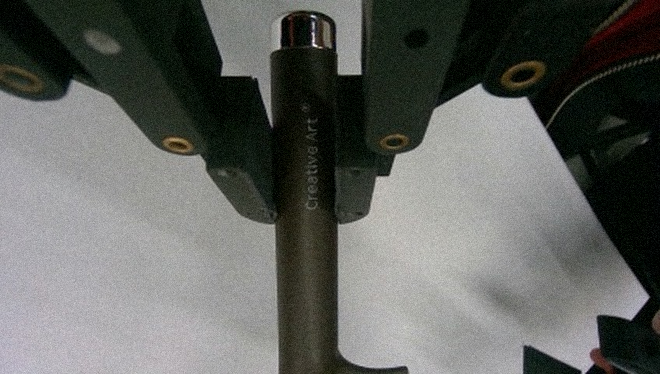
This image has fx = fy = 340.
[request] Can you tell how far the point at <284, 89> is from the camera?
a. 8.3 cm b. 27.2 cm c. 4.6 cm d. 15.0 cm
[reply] a.
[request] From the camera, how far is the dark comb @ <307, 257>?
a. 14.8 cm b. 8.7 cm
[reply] b.
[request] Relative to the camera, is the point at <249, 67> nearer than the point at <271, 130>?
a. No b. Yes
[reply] a.
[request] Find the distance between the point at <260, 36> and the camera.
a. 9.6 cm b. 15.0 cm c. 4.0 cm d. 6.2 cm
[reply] b.
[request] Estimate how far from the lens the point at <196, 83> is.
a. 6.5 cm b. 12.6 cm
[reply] a.
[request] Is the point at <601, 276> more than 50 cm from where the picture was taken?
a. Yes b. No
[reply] b.
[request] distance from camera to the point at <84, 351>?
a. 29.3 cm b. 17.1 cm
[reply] b.
